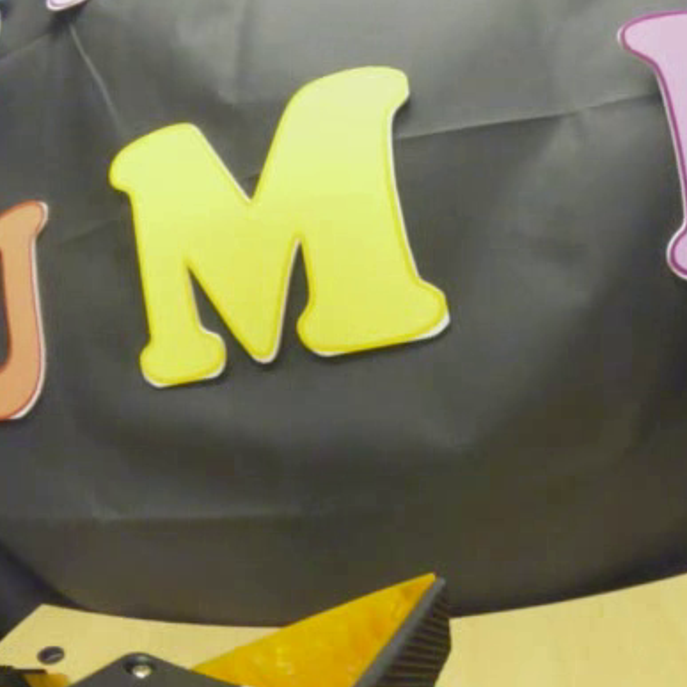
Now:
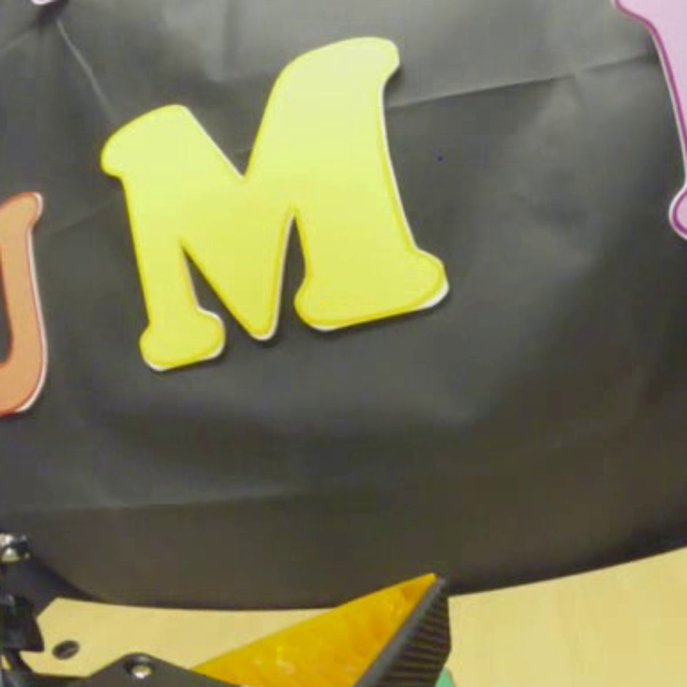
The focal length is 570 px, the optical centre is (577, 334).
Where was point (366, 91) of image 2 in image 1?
[375, 121]
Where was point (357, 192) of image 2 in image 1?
[363, 221]
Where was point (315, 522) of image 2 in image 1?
[308, 543]
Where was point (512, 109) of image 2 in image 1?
[517, 143]
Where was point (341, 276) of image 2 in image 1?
[344, 302]
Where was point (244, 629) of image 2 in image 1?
[238, 635]
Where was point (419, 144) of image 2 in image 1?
[425, 175]
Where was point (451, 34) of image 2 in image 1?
[461, 66]
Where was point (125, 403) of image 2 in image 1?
[122, 417]
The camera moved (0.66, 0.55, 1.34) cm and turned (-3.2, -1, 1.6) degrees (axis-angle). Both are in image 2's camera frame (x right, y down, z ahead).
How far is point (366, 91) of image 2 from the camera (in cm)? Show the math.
Match in image 1: (375, 121)
Lens distortion: too large to triangulate
Depth by eye ~ 48.6 cm
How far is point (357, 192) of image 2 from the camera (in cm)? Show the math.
Match in image 1: (363, 221)
Lens distortion: too large to triangulate
Depth by eye ~ 49.4 cm
